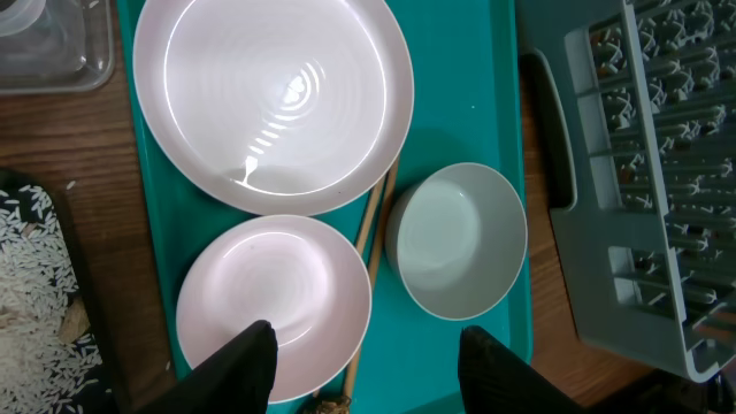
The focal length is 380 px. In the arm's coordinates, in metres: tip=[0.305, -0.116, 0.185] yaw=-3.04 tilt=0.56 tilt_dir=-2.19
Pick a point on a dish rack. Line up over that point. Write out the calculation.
Dish rack: at (635, 58)
Where the gripper would land: (269, 244)
Gap right in the image ≈ 0.244 m
Gap up in the image ≈ 0.136 m
Image right, in the arm's axes = (cos(yaw), sin(yaw)) = (cos(-3.04), sin(-3.04)) = (-0.995, -0.101)
Image up, in the arm's axes = (-sin(yaw), cos(yaw)) = (0.101, -0.995)
Move = gap right · image right + gap up · image up = 0.244 · (-0.995, -0.101) + 0.136 · (0.101, -0.995) = (-0.229, -0.160) m
Goal = tip + move = (0.305, -0.116) + (-0.229, -0.160) = (0.076, -0.276) m
Length of the move = √((-0.229)² + (-0.160)²) = 0.279 m
Already lined up (within 0.02 m)? 0.279 ≥ 0.02, so no
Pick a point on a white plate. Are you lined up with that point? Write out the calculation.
White plate: at (274, 78)
Where the gripper would land: (269, 244)
Gap right in the image ≈ 0.004 m
Gap up in the image ≈ 0.116 m
Image right, in the arm's axes = (cos(yaw), sin(yaw)) = (cos(-3.04), sin(-3.04)) = (-0.995, -0.101)
Image up, in the arm's axes = (-sin(yaw), cos(yaw)) = (0.101, -0.995)
Move = gap right · image right + gap up · image up = 0.004 · (-0.995, -0.101) + 0.116 · (0.101, -0.995) = (0.008, -0.116) m
Goal = tip + move = (0.305, -0.116) + (0.008, -0.116) = (0.313, -0.232) m
Length of the move = √(0.008² + (-0.116)²) = 0.116 m
Lined up (within 0.02 m)? 0.116 ≥ 0.02, so no
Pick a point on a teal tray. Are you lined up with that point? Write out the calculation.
Teal tray: at (458, 32)
Where the gripper would land: (269, 244)
Gap right in the image ≈ 0.160 m
Gap up in the image ≈ 0.176 m
Image right, in the arm's axes = (cos(yaw), sin(yaw)) = (cos(-3.04), sin(-3.04)) = (-0.995, -0.101)
Image up, in the arm's axes = (-sin(yaw), cos(yaw)) = (0.101, -0.995)
Move = gap right · image right + gap up · image up = 0.160 · (-0.995, -0.101) + 0.176 · (0.101, -0.995) = (-0.141, -0.191) m
Goal = tip + move = (0.305, -0.116) + (-0.141, -0.191) = (0.164, -0.307) m
Length of the move = √((-0.141)² + (-0.191)²) = 0.237 m
Lined up (within 0.02 m)? 0.237 ≥ 0.02, so no
